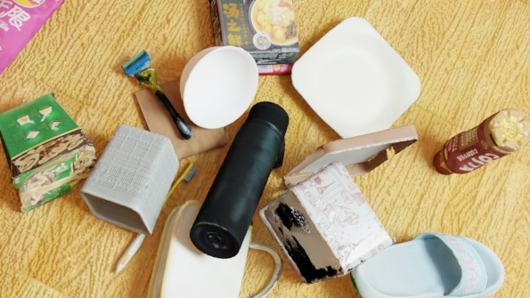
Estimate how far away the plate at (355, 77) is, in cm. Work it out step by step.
Edge pixels: (316, 41), (394, 124)
Actual size across the view ≈ 16.7 cm
Apparent size = √((394 − 316)² + (124 − 41)²) = 114 px
Focal length ≈ 820 px
Distance = focal length × actual size / apparent size = 820 × 16.7 / 114 = 120.1 cm
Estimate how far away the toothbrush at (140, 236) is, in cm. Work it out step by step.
Edge pixels: (194, 164), (114, 272)
Actual size across the view ≈ 18.5 cm
Apparent size = √((194 − 114)² + (272 − 164)²) = 134 px
Distance = focal length × actual size / apparent size = 820 × 18.5 / 134 = 113.2 cm
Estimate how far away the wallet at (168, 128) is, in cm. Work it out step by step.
Edge pixels: (144, 88), (206, 151)
Actual size across the view ≈ 12.5 cm
Apparent size = √((206 − 144)² + (151 − 88)²) = 88 px
Distance = focal length × actual size / apparent size = 820 × 12.5 / 88 = 116.5 cm
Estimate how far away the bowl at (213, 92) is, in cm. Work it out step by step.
Edge pixels: (217, 46), (217, 128)
Actual size across the view ≈ 11.4 cm
Apparent size = 128 − 46 = 82 px
Distance = focal length × actual size / apparent size = 820 × 11.4 / 82 = 114.0 cm
